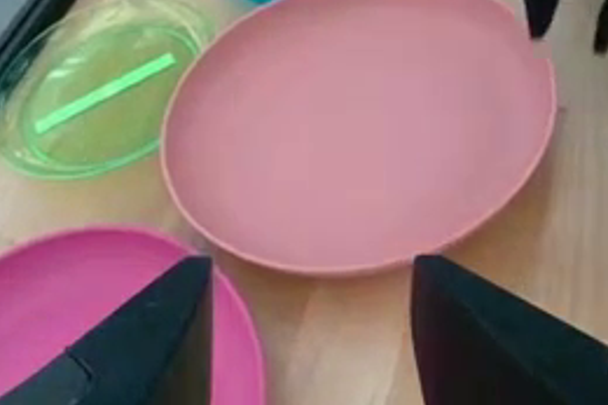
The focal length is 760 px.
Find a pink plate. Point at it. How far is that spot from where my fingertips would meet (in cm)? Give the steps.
Where the fingertips would meet: pixel (311, 302), depth ~ 11.0 cm
Pink plate: pixel (361, 118), depth ~ 40.7 cm
Ahead = object depth - fingertip depth = 40.7 - 11.0 = 29.7 cm
Right of the fingertips ~ 5.4 cm
Down from the fingertips ~ -4.6 cm
Distance = sqrt(ahead**2 + right**2 + down**2) = sqrt(29.7**2 + 5.4**2 + (-4.6)**2) = 30.5 cm
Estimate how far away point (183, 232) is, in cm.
39.4
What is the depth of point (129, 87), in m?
0.475
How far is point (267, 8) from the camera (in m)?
0.441
